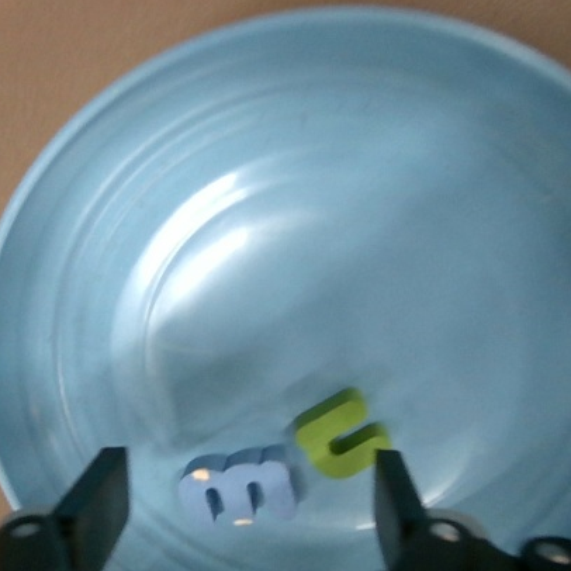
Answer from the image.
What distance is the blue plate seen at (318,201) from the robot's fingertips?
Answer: 8.9 centimeters
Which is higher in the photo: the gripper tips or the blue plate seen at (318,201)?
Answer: the blue plate seen at (318,201)
